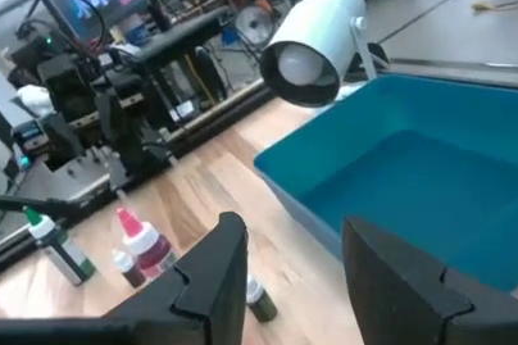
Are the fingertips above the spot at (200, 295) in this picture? yes
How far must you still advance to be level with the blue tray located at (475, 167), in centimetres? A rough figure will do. 25 cm
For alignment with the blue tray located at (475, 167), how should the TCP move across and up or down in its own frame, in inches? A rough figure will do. right: 7 in; down: 3 in
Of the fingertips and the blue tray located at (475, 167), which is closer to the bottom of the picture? the fingertips
